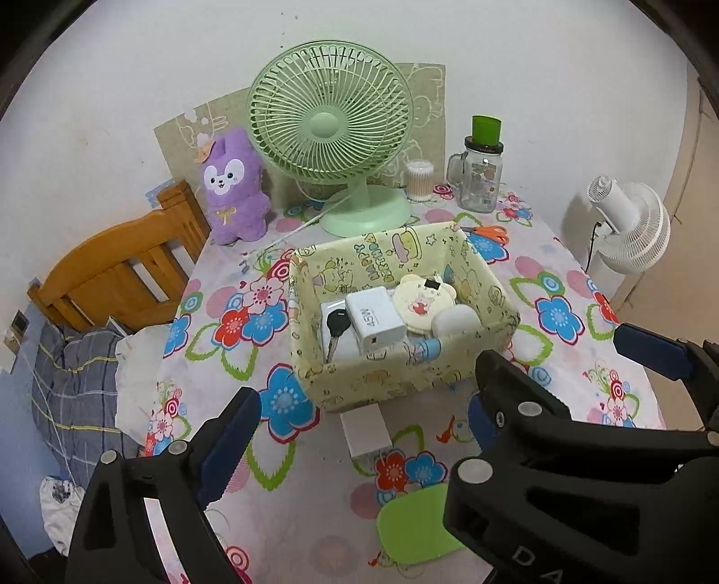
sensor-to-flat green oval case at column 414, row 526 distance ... 19.1 cm
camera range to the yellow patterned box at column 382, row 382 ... 23.1 cm
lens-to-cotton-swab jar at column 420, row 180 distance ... 47.8 cm
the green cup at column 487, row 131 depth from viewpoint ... 35.3 cm
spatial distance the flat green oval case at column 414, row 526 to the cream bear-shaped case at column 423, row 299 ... 23.6 cm
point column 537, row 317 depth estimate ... 32.0 cm
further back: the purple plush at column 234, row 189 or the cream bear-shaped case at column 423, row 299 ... the purple plush
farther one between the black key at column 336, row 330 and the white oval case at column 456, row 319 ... the black key
